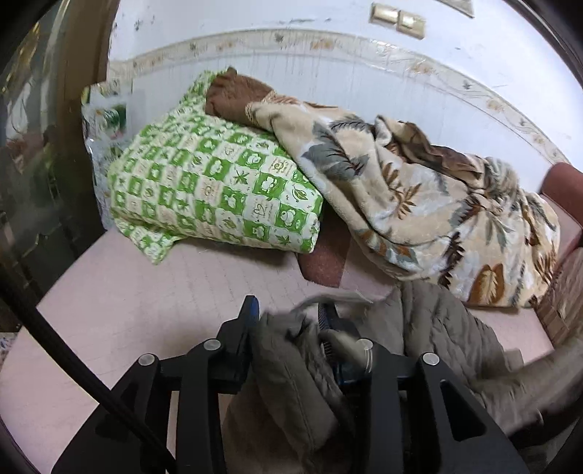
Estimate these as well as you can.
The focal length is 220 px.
If I'm looking through this camera, how far away is the pink quilted bed cover at (121,291)? Use metres. Leave out the unit. 0.340
Has point (441,208) got more than 0.2 m of space between it and the camera? Return a boolean. True
i need the depth for the white wall at (327,77)
Use metres. Leave out the unit. 0.506
Looking at this photo, what's the depth of point (200,395)? Use metres. Leave out the unit. 0.054
Compute the depth of point (300,147) in camera coordinates. Use metres. Leave out the unit. 0.342
Which object, point (206,107) or point (136,101), has more distance to the camera? point (136,101)
